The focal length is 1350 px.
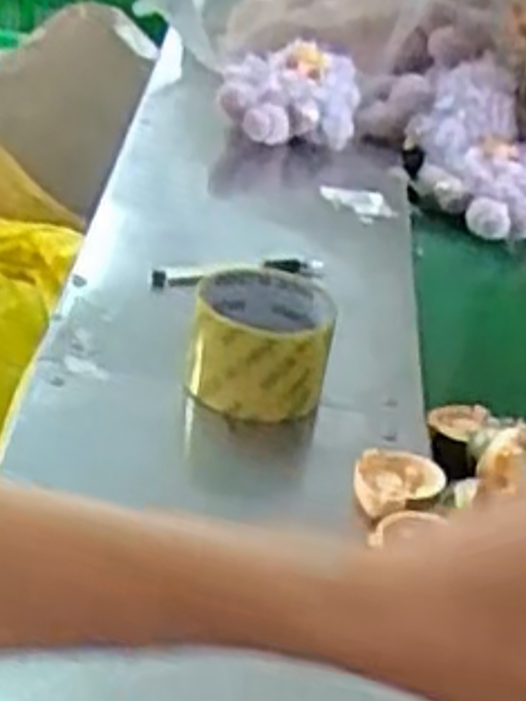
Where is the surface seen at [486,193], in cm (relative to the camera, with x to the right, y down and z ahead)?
(18.3, -12.6, 112.5)

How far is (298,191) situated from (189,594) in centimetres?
77.1

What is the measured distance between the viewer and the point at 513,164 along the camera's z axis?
1168 mm

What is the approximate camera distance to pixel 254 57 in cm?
118.9

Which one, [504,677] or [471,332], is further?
[471,332]

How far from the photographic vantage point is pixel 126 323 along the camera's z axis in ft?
2.84

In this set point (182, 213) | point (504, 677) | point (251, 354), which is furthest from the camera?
point (182, 213)

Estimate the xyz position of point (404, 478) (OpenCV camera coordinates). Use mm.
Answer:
(77, 69, 729)

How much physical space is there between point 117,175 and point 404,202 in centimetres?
40.9

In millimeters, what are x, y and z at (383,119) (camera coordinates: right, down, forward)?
(104, -195, 1189)

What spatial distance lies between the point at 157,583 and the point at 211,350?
377mm

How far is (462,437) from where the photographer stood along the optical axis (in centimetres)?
83.5

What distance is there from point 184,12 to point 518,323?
43.2 cm

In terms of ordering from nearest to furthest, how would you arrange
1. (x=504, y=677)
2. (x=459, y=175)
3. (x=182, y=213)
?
(x=504, y=677) < (x=459, y=175) < (x=182, y=213)

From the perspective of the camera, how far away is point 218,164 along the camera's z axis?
1.19m

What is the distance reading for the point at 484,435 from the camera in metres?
0.83

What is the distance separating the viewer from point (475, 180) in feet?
3.71

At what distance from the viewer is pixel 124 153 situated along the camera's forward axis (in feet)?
4.59

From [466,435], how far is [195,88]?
527mm

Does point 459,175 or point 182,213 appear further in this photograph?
point 182,213

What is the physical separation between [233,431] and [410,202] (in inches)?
16.09

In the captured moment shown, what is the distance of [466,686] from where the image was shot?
1.301 feet
